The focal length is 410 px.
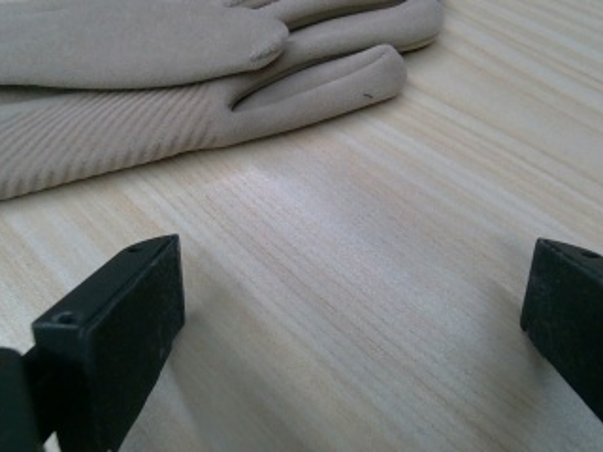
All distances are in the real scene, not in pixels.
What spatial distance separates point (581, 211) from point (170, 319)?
0.12 m

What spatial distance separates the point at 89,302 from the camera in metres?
0.06

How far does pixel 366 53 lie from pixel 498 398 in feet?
0.37

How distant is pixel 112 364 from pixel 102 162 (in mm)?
79

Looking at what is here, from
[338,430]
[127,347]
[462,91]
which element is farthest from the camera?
[462,91]

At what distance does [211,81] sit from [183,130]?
1.7 cm

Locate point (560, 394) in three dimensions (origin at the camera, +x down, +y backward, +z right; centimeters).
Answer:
(4.0, -9.4, 6.1)

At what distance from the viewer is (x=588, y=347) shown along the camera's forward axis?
2.67 inches

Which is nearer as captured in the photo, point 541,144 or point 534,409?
point 534,409

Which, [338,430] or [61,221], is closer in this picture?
[338,430]

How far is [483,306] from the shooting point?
10.5 centimetres

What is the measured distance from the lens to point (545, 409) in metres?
0.09

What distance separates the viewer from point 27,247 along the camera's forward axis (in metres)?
0.12

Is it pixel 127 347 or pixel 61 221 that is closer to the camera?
pixel 127 347

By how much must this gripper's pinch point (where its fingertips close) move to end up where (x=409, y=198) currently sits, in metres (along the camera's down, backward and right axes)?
(-0.015, -0.009, 0.020)

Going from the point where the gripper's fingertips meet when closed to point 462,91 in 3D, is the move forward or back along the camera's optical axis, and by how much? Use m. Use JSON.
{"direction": "forward", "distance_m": 0.029}

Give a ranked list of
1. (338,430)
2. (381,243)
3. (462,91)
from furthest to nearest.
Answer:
1. (462,91)
2. (381,243)
3. (338,430)

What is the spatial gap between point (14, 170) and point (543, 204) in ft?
0.51

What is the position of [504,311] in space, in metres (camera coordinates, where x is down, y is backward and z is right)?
(0.022, -0.104, 0.052)

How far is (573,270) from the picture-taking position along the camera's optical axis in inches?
2.83

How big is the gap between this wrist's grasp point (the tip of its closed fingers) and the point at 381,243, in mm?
11

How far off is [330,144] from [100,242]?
7.4 cm

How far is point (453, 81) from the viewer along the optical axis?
14.3 cm

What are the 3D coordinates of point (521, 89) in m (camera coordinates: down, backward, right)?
(-0.048, -0.141, 0.077)

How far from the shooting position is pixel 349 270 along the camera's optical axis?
0.363 feet

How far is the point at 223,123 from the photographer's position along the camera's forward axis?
0.412 ft

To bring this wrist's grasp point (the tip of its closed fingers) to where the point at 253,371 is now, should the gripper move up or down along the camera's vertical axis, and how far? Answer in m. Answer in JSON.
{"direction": "down", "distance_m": 0.029}
